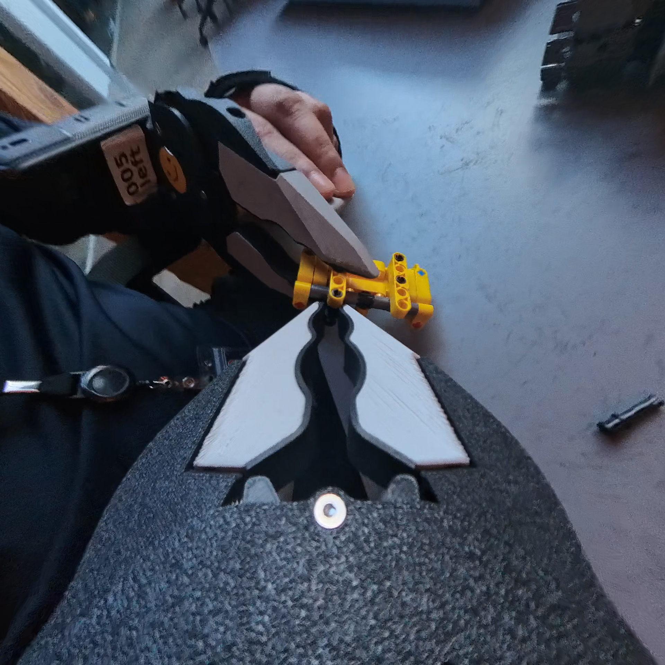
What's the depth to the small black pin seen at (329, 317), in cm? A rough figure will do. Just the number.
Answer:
13
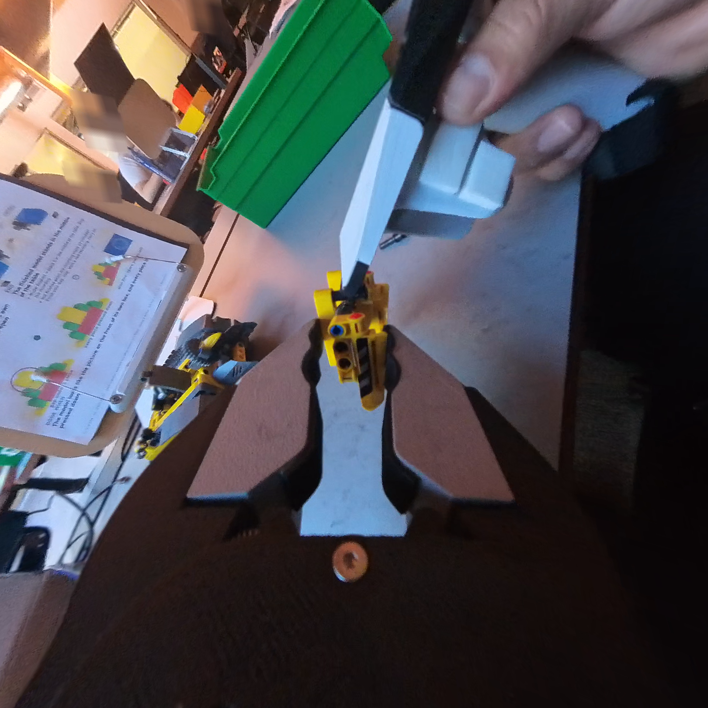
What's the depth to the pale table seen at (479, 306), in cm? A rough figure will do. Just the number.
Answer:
17
